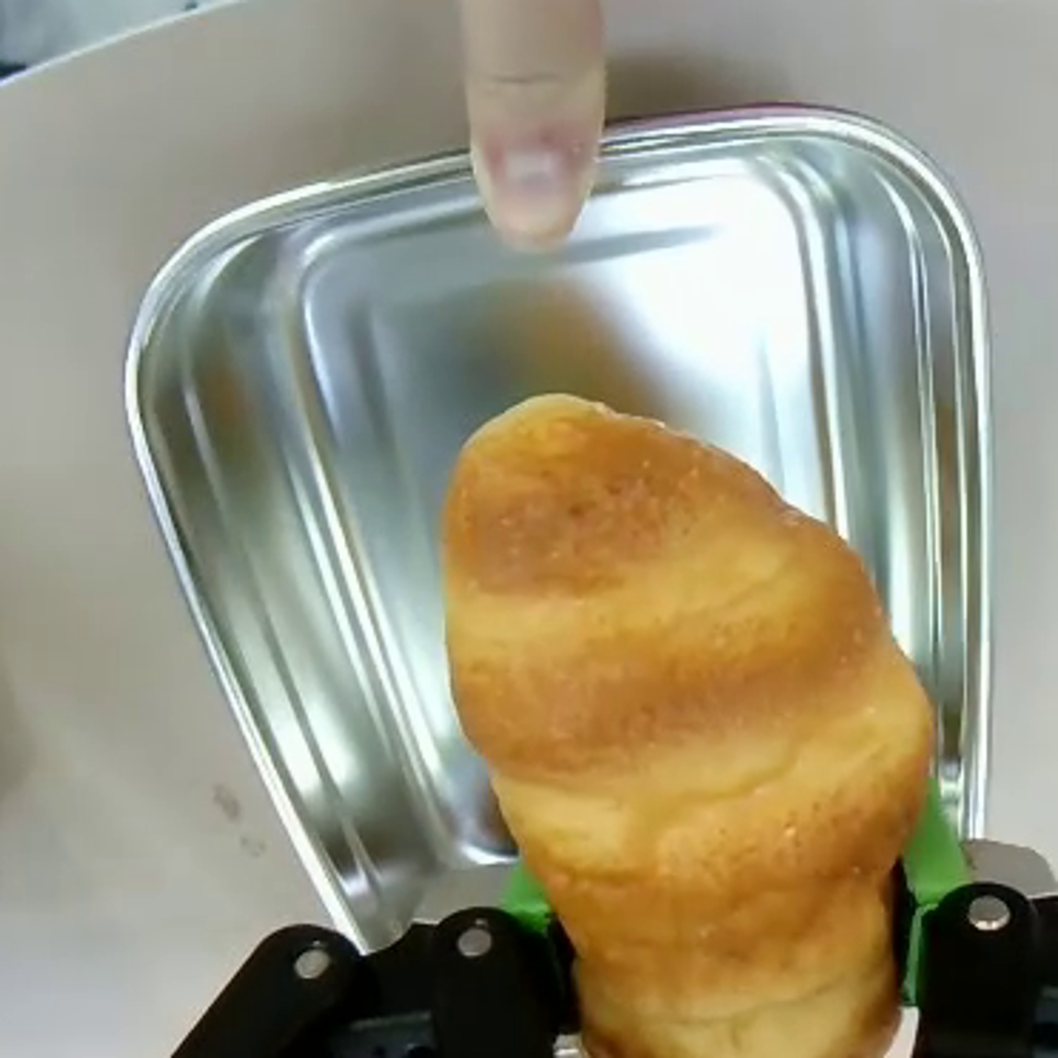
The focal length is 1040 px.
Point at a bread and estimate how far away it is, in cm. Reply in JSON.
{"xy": [694, 702], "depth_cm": 10.4}
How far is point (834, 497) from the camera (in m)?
0.215
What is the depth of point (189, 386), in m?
0.148
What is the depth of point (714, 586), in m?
0.105
